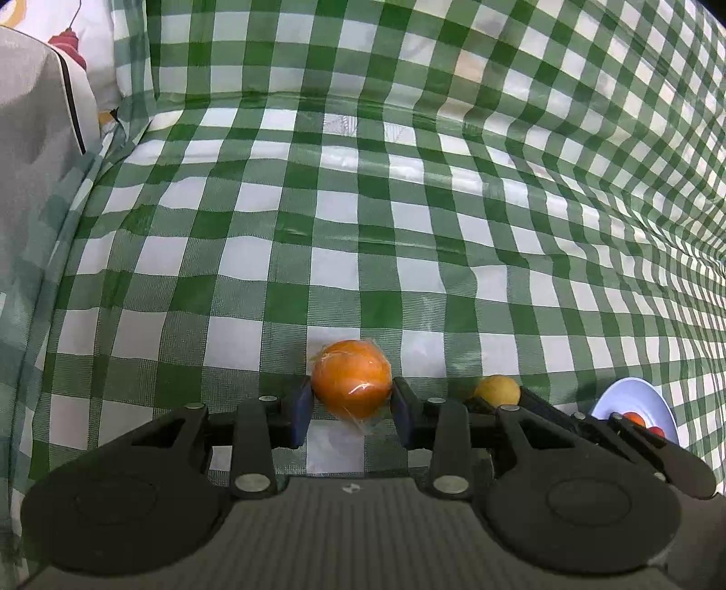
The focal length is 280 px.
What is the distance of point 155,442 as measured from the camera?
7.0cm

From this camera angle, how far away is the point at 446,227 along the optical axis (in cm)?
23.8

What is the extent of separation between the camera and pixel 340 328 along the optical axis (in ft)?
0.602

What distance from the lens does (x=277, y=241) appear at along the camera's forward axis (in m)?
0.200

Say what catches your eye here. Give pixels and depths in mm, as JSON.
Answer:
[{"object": "green-and-white checked plastic tablecloth", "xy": [363, 226], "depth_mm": 221}]

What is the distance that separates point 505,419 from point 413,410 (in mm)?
33

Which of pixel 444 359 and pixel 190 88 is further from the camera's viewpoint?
pixel 190 88

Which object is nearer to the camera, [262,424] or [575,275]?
[262,424]

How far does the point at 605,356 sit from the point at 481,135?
25.5 centimetres

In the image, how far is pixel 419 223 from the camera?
233 mm

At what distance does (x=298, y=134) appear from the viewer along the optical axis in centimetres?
25.1

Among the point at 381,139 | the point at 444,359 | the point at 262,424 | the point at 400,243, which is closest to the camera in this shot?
the point at 262,424

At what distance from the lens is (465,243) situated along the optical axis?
23.4cm

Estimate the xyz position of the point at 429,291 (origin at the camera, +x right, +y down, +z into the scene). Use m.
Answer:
(0.049, -0.006, 0.207)

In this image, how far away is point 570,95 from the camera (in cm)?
24.1

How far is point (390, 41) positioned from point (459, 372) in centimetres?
28.5

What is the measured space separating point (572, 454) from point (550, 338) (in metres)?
0.178

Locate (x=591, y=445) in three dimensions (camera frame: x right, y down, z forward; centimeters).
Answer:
(6.3, 3.9, 6.1)
